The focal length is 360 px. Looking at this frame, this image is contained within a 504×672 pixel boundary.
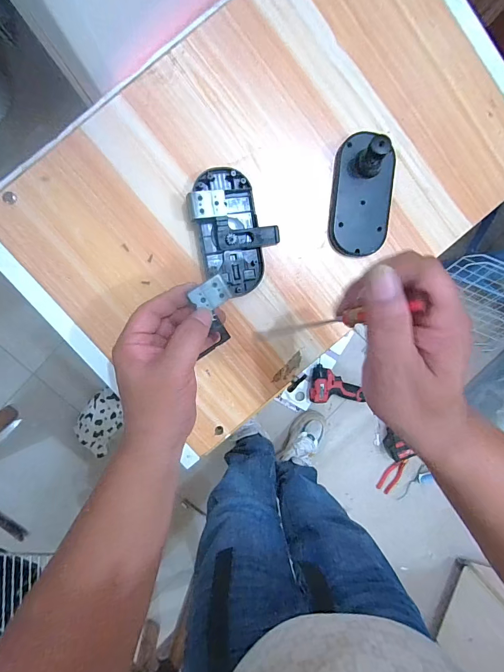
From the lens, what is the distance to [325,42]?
1.228 feet

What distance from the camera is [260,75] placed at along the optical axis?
1.221 feet

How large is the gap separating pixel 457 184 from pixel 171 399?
38.9cm

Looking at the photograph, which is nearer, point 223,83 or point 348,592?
point 223,83

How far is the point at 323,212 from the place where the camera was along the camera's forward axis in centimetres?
39.6

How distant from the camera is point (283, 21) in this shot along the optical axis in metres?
0.368

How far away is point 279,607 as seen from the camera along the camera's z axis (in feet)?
1.693

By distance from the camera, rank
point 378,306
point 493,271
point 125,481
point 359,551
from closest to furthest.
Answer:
1. point 378,306
2. point 125,481
3. point 359,551
4. point 493,271

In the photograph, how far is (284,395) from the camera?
3.859 ft

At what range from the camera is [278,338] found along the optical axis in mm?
403

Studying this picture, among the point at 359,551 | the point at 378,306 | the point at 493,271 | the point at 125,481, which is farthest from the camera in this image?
the point at 493,271

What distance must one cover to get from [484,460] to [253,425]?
85.7cm

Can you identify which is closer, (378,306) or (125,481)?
(378,306)

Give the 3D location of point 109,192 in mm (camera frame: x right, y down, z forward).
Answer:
(-148, -149, 372)

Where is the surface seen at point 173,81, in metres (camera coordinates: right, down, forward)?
(-0.080, -0.258, 0.364)

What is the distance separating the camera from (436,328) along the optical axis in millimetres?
214

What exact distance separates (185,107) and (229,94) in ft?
0.156

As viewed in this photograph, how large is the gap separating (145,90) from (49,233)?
0.174 metres

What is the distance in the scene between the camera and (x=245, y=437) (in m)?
1.030

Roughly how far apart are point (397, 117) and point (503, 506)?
1.252 ft

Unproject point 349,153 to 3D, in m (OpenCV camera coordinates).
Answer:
(0.102, -0.192, 0.378)

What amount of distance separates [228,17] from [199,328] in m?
0.320

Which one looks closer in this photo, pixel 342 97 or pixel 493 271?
pixel 342 97
